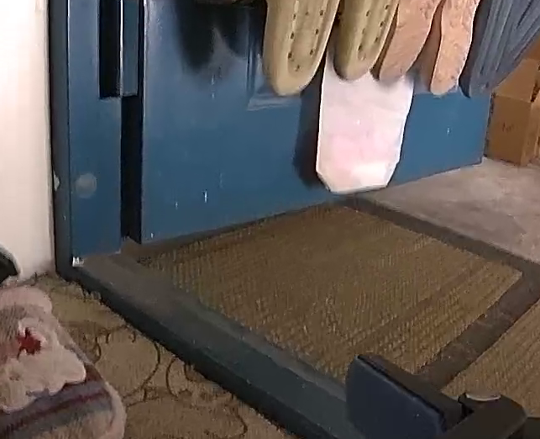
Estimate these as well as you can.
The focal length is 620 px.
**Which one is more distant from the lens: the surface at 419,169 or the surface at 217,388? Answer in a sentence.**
For the surface at 419,169 versus the surface at 217,388, the deeper object is the surface at 419,169.

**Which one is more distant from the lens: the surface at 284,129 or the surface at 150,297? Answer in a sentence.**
For the surface at 284,129 versus the surface at 150,297, the deeper object is the surface at 284,129.

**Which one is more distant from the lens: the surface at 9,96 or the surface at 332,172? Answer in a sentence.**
For the surface at 9,96 versus the surface at 332,172, the deeper object is the surface at 332,172.

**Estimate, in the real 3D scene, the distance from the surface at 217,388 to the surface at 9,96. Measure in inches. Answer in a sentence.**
Going straight from the surface at 217,388 to the surface at 9,96 covers 14.5 inches.

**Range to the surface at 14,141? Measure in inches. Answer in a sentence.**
In camera coordinates, the surface at 14,141 has a depth of 24.8 inches.

